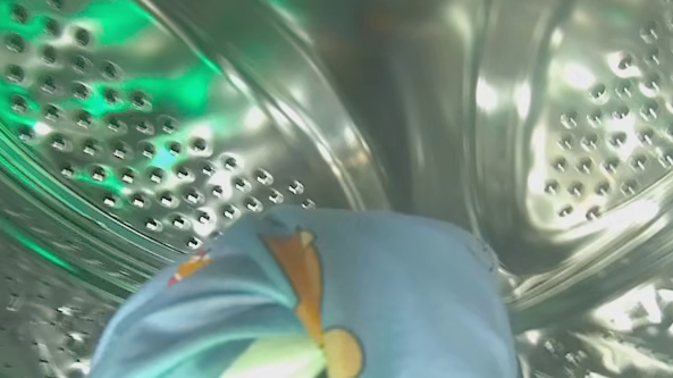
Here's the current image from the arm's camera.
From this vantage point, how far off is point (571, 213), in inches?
It's 12.8 inches away.

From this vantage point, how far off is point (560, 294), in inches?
It's 13.4 inches away.

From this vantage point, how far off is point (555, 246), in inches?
It's 13.2 inches away.

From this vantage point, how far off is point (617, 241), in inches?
It's 12.9 inches away.

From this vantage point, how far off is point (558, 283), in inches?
It's 13.4 inches away.

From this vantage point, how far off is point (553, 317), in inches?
It's 13.5 inches away.

